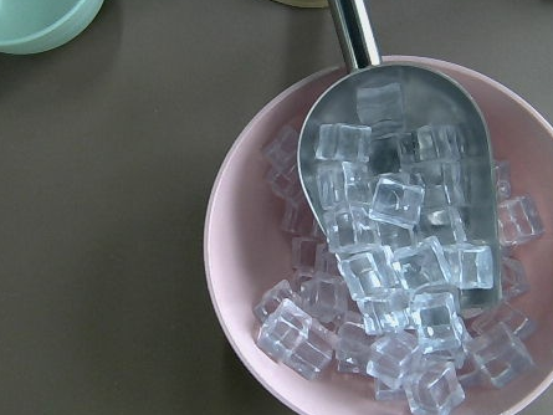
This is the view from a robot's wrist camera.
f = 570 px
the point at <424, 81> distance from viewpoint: 29.3 cm
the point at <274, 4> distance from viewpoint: 42.6 cm
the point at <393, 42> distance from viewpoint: 41.2 cm
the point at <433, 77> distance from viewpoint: 28.8 cm
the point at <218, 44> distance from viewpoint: 42.5 cm
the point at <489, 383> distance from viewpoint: 30.2 cm
